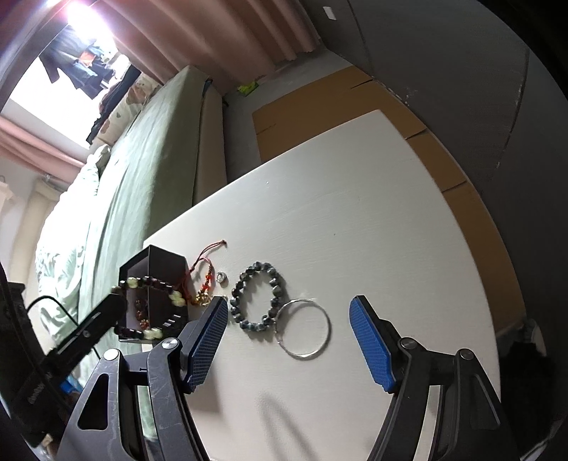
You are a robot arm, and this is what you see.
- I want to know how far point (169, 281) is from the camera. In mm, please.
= 236
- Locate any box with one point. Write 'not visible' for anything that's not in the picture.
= (167, 259)
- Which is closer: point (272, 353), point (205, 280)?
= point (272, 353)
